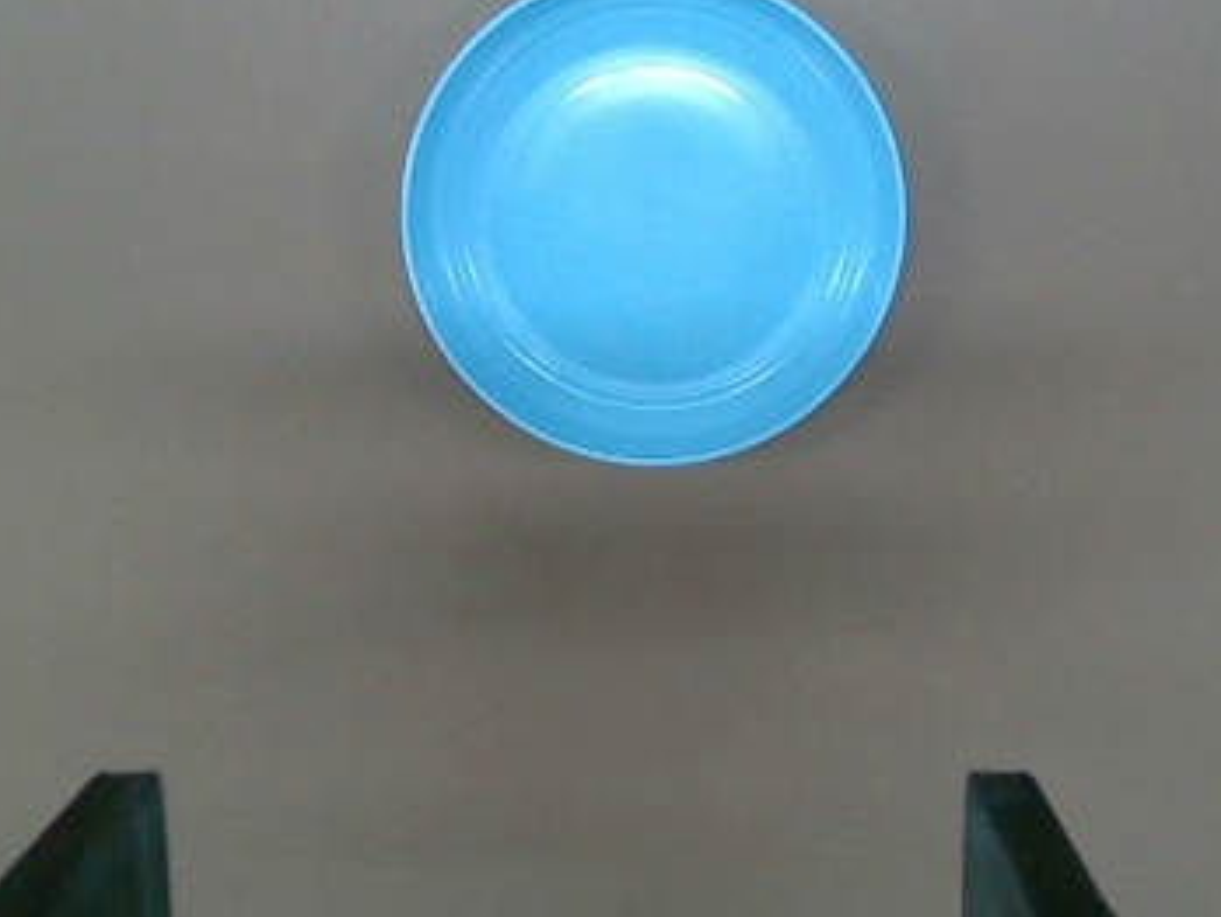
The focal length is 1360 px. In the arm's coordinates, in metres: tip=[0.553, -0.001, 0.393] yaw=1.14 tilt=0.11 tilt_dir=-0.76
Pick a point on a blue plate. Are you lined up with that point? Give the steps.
Blue plate: at (655, 204)
Spot straight below the gripper: (663, 257)
Gap right in the picture ≈ -0.002 m
Gap up in the picture ≈ 0.022 m
Picture right, in the arm's axes = (cos(yaw), sin(yaw)) = (cos(1.14), sin(1.14)) = (0.418, 0.909)
Picture up, in the arm's axes = (-sin(yaw), cos(yaw)) = (-0.909, 0.418)
Move = gap right × picture right + gap up × picture up = -0.002 × (0.418, 0.909) + 0.022 × (-0.909, 0.418) = (-0.021, 0.007) m
Goal = tip + move = (0.553, -0.001) + (-0.021, 0.007) = (0.532, 0.006) m
Distance to move = √((-0.021)² + 0.007²) = 0.022 m
Lined up (within 0.02 m)? 0.022 ≥ 0.02, so no
